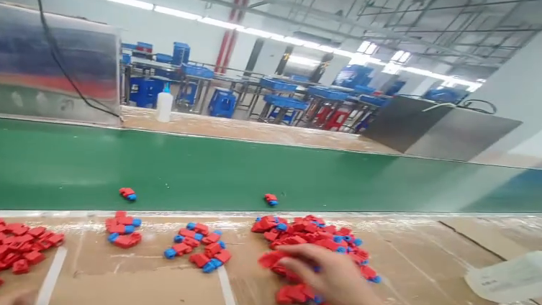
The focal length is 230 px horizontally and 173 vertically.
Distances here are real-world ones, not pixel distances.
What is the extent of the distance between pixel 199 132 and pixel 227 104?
320.6cm

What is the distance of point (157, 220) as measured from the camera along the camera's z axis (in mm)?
424

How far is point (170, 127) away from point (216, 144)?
0.232 meters

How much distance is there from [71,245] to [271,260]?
0.340 meters

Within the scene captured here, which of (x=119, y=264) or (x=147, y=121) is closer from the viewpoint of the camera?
(x=119, y=264)

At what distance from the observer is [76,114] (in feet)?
2.507

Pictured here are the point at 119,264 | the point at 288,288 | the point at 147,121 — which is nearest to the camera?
the point at 119,264

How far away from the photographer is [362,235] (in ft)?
2.096

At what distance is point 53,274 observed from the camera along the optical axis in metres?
0.224

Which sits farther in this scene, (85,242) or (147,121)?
(147,121)

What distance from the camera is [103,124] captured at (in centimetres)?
82.5

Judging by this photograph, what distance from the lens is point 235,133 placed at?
119.7 cm

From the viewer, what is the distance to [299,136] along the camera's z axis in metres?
1.533

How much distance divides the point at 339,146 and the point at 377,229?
0.963 m

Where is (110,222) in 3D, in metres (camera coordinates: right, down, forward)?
(-0.290, 0.162, 0.341)

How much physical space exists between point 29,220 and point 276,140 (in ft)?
3.640

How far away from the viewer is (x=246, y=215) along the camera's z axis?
55.4 cm

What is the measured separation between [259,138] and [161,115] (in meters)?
0.496

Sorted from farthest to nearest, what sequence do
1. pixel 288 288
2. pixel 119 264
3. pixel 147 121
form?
pixel 147 121, pixel 288 288, pixel 119 264

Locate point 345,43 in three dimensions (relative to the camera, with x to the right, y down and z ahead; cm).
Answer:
(225.8, -482.1, 1066.1)

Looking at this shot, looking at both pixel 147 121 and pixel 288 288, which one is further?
pixel 147 121

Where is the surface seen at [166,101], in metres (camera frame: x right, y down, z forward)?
(-0.458, -0.304, 1.030)

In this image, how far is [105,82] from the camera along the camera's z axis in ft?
2.503
